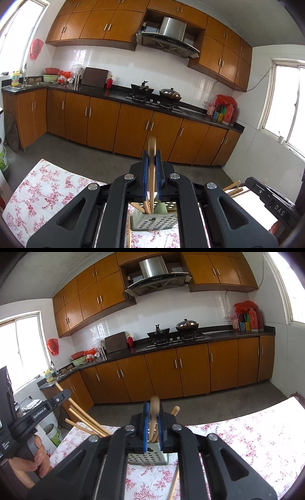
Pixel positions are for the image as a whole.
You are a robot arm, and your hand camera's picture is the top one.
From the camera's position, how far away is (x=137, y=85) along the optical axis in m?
1.365

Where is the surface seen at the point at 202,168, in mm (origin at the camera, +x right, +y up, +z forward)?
(809, -715, 1676)

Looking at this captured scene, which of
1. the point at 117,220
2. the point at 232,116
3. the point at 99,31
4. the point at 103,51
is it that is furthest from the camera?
the point at 232,116

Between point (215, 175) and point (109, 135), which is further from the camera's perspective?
point (215, 175)

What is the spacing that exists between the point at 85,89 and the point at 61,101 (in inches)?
14.26

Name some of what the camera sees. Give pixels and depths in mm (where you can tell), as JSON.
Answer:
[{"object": "pale green perforated utensil holder", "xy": [158, 221], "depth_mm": 203}, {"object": "floral tablecloth", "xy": [47, 190]}]

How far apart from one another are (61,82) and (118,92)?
3.264 ft

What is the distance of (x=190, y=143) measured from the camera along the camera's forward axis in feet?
4.876

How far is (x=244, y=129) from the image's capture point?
4.869 ft

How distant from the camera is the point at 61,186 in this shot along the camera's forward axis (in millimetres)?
259

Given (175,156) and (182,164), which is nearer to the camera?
(175,156)

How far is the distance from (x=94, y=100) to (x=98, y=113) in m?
0.149

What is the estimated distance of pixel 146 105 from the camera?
1.274 meters

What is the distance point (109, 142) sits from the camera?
138.3 centimetres

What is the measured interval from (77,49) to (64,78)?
0.562 meters

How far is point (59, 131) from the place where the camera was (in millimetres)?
1263

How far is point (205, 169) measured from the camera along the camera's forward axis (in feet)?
5.463

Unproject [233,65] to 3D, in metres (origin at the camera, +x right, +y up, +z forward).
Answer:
(1.272, 0.917, 1.360)
